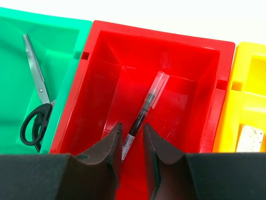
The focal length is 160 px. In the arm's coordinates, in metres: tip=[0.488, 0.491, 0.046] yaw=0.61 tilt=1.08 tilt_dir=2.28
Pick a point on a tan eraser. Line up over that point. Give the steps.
Tan eraser: pixel (249, 137)
Going straight down, the gripper lands at: (140, 129)
Gap right in the picture ≈ 0.113 m
Gap up in the picture ≈ -0.012 m
Picture right, in the arm's axes = (cos(yaw), sin(yaw)) = (cos(0.61), sin(0.61)) = (0.820, 0.573)
Picture up, in the arm's axes = (-sin(yaw), cos(yaw)) = (-0.573, 0.820)
Move = gap right × picture right + gap up × picture up = 0.113 × (0.820, 0.573) + (-0.012) × (-0.573, 0.820) = (0.100, 0.055) m
New position = tip + move = (0.488, 0.491) + (0.100, 0.055) = (0.588, 0.546) m
Length of the move = √(0.100² + 0.055²) = 0.114 m
Already lined up (within 0.02 m)? 0.114 ≥ 0.02, so no
